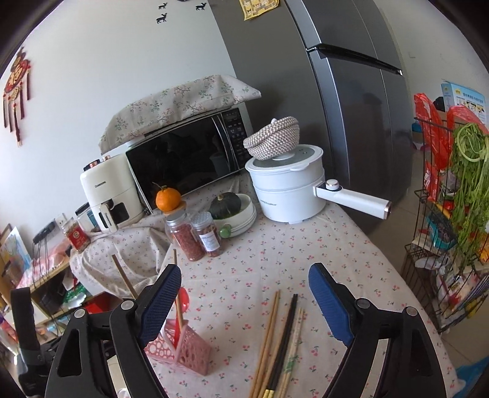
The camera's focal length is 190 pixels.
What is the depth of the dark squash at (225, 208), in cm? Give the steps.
Physical size: about 7.7 cm
Endpoints: (220, 194), (229, 217)
Size in the image = sqrt((229 - 220)^2 + (217 - 194)^2) = 25 px
Depth = focal length * physical size / size in the image = 190 * 7.7 / 25 = 58.5 cm
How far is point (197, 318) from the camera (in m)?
0.35
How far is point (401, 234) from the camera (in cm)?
67.7
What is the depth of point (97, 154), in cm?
70.3
